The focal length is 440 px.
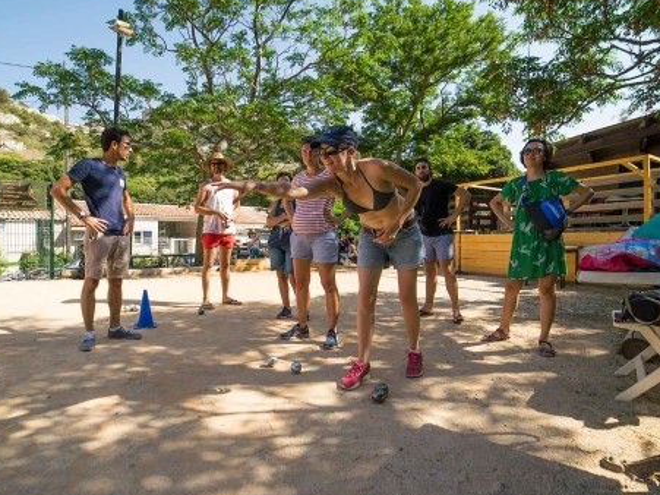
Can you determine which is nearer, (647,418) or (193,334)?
(647,418)

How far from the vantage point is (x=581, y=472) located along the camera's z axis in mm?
2092

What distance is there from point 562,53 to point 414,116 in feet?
44.1

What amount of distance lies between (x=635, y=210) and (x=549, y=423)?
802cm

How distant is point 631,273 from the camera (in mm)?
2160

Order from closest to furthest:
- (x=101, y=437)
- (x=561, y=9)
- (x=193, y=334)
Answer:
(x=101, y=437) < (x=193, y=334) < (x=561, y=9)

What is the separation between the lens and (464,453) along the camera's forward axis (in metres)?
2.26

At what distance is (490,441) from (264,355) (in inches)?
83.8

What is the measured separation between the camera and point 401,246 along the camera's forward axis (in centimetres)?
332

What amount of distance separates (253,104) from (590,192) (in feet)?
33.8

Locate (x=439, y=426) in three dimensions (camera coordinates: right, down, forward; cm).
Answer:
(62, 102, 255)

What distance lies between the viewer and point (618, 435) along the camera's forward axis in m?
2.48

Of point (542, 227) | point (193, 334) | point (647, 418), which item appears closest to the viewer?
point (647, 418)

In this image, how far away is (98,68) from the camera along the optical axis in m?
12.4

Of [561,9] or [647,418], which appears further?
[561,9]

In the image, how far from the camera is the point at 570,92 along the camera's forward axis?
594 cm

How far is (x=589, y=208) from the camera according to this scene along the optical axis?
8571mm

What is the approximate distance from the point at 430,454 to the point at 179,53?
14045 mm

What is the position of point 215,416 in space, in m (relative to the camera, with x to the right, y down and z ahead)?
(-0.68, 1.01, 2.59)

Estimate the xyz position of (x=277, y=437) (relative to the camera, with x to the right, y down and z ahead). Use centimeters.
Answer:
(-29, 103, 237)

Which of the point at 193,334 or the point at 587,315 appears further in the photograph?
the point at 587,315

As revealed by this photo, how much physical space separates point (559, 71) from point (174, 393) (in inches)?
236

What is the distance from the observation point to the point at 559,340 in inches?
181
